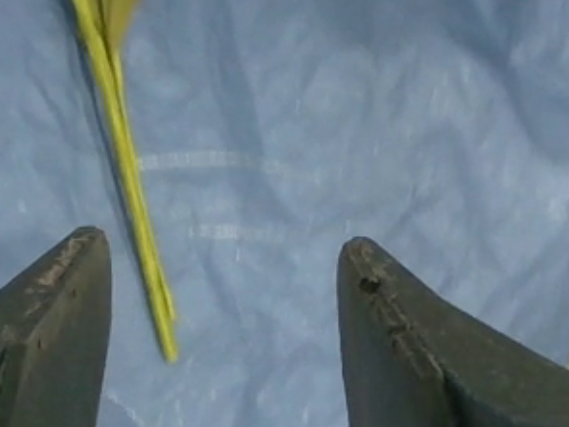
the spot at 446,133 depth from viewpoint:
43.5 centimeters
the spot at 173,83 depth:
38.1 centimeters
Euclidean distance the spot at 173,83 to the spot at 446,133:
14.7 centimeters
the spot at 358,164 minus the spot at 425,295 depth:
30.9 centimeters
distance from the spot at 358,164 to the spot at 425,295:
31.2 centimeters
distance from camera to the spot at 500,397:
7.6 centimeters
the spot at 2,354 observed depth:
8.9 centimeters
